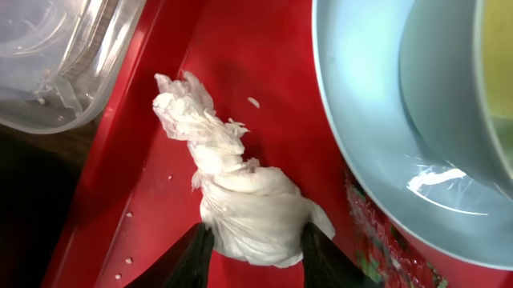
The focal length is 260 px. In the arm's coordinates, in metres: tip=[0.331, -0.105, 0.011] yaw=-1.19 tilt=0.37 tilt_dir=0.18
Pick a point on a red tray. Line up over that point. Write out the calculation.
Red tray: pixel (264, 65)
Spot straight below the gripper: (254, 236)
Error right in the image ~ 0.006 m
Error up in the image ~ 0.066 m
Image right, in the arm's axes = (cos(yaw), sin(yaw)) = (cos(-1.19), sin(-1.19)) = (0.372, -0.928)
Image up, in the arm's axes = (-sin(yaw), cos(yaw)) = (0.928, 0.372)
Move = error right * image right + error up * image up = 0.006 * (0.372, -0.928) + 0.066 * (0.928, 0.372) = (0.063, 0.019) m
New position = tip + move = (0.331, -0.105) + (0.063, 0.019) = (0.394, -0.086) m
Length of the move = sqrt(0.063**2 + 0.019**2) = 0.066 m
Lined up before the move (within 0.02 m)? 0.066 >= 0.02, so no
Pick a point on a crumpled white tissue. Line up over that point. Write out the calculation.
Crumpled white tissue: pixel (240, 199)
Spot straight below the gripper: (254, 236)
Error right in the image ~ -0.005 m
Error up in the image ~ 0.015 m
Image right, in the arm's axes = (cos(yaw), sin(yaw)) = (cos(-1.19), sin(-1.19)) = (0.372, -0.928)
Image up, in the arm's axes = (-sin(yaw), cos(yaw)) = (0.928, 0.372)
Move = error right * image right + error up * image up = -0.005 * (0.372, -0.928) + 0.015 * (0.928, 0.372) = (0.012, 0.010) m
New position = tip + move = (0.331, -0.105) + (0.012, 0.010) = (0.343, -0.095) m
Length of the move = sqrt(0.012**2 + 0.010**2) = 0.016 m
Lined up before the move (within 0.02 m)? 0.016 < 0.02, so yes
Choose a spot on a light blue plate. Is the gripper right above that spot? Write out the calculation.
Light blue plate: pixel (361, 104)
Spot straight below the gripper: (254, 236)
Error right in the image ~ 0.044 m
Error up in the image ~ 0.049 m
Image right, in the arm's axes = (cos(yaw), sin(yaw)) = (cos(-1.19), sin(-1.19)) = (0.372, -0.928)
Image up, in the arm's axes = (-sin(yaw), cos(yaw)) = (0.928, 0.372)
Move = error right * image right + error up * image up = 0.044 * (0.372, -0.928) + 0.049 * (0.928, 0.372) = (0.062, -0.023) m
New position = tip + move = (0.331, -0.105) + (0.062, -0.023) = (0.393, -0.128) m
Length of the move = sqrt(0.062**2 + (-0.023)**2) = 0.066 m
Lined up (within 0.02 m)? 0.066 >= 0.02, so no
